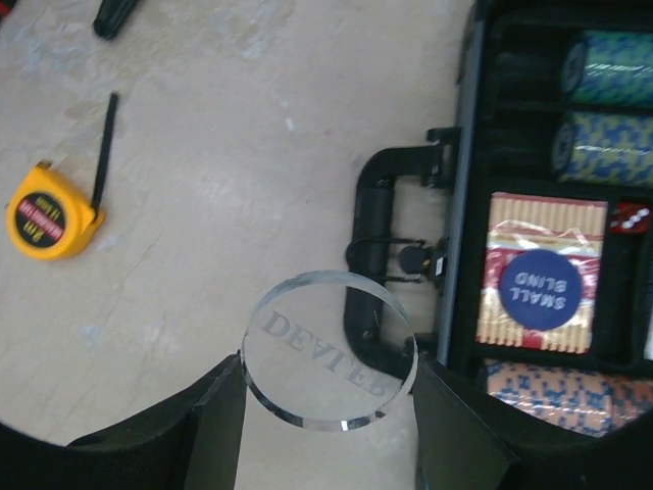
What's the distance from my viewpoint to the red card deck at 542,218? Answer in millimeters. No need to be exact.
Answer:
I'd say 258 mm.
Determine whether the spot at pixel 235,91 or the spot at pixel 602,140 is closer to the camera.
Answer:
Going with the spot at pixel 602,140.
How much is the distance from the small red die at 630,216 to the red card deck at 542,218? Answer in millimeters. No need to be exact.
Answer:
Straight line: 51 mm.
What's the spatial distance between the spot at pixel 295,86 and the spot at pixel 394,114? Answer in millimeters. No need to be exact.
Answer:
My estimate is 71 mm.
